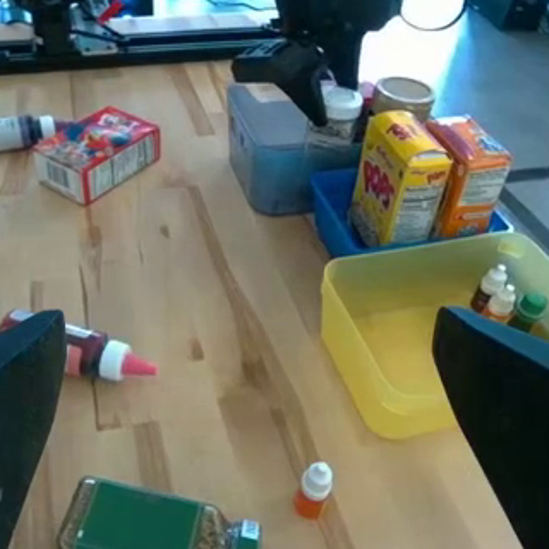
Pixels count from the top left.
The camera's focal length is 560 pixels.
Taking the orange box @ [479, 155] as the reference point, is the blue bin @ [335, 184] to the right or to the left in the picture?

left

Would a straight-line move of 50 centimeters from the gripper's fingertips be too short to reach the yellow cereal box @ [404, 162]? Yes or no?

no

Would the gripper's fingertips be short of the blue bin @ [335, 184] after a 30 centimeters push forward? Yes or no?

yes

